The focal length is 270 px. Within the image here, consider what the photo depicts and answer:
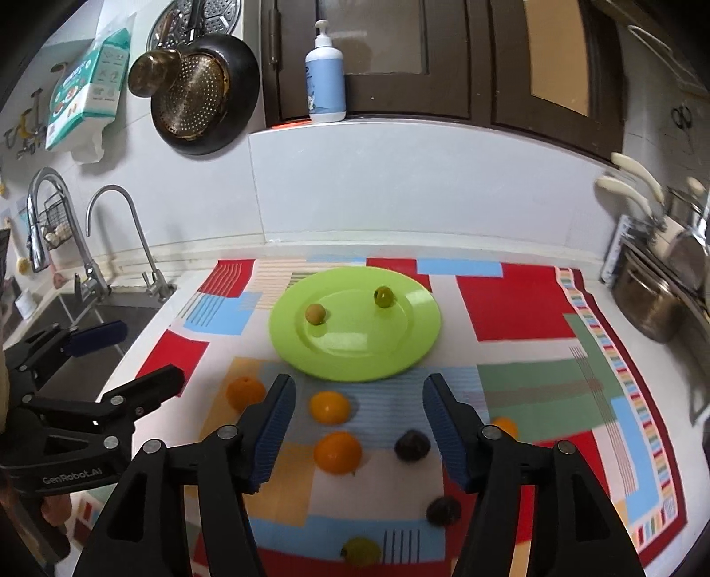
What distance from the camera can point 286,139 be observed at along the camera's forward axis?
36.1cm

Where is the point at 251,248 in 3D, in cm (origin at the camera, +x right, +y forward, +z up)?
(-19.9, 47.2, 10.6)

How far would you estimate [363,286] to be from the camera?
1.341 feet

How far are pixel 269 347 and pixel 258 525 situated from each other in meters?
0.21

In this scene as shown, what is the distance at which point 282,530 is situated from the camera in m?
0.16

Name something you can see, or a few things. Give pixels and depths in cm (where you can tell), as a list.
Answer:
- green plate [413, 329]: 32.8 cm
- colander [204, 93]: 26.9 cm
- yellow-green fruit [362, 551]

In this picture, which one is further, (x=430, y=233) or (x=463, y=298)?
(x=430, y=233)

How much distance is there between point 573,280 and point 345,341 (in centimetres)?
45.1

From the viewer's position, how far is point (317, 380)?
28.7 centimetres

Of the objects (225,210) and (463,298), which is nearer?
(463,298)

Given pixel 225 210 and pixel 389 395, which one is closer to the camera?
pixel 389 395

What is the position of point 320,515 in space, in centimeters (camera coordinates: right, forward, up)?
(-3.2, 17.3, -17.1)

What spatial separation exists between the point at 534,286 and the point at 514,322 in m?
0.12

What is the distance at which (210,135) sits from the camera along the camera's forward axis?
324 millimetres

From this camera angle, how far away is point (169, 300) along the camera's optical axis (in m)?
0.42

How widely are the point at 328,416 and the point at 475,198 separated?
0.39 metres

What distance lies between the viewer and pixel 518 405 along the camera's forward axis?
0.24 m

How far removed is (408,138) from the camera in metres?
0.35
